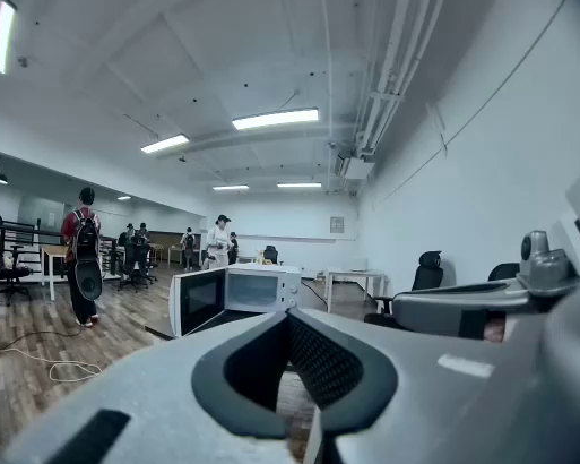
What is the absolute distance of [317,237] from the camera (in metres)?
5.812

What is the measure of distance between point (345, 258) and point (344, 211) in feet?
5.356

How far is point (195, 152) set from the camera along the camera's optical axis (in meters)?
3.842

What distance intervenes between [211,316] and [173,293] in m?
0.292

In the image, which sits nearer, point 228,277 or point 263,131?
point 228,277

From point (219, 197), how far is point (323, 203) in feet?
13.012

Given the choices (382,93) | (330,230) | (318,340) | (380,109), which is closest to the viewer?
(318,340)

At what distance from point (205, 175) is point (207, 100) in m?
3.357

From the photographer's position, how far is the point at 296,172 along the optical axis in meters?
5.154

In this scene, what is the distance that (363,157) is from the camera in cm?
308.7

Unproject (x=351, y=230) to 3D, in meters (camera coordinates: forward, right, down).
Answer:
(5.694, 2.092, -0.056)

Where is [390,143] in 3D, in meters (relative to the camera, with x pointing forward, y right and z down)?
(2.885, 1.996, -1.735)

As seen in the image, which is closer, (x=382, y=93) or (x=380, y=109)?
(x=382, y=93)

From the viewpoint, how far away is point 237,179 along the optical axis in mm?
5482

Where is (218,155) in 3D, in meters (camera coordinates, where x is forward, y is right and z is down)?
(4.293, -1.978, -2.147)

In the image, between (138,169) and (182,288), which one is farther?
(138,169)

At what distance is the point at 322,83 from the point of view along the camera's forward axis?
2197 millimetres

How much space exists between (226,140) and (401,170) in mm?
3727

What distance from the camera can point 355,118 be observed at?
2.865 meters

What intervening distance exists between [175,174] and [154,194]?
1031 millimetres

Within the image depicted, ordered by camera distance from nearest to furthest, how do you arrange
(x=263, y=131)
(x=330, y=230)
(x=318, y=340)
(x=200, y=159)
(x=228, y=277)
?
(x=318, y=340)
(x=228, y=277)
(x=263, y=131)
(x=200, y=159)
(x=330, y=230)

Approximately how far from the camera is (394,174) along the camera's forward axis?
2.844m

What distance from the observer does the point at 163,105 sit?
241.8cm
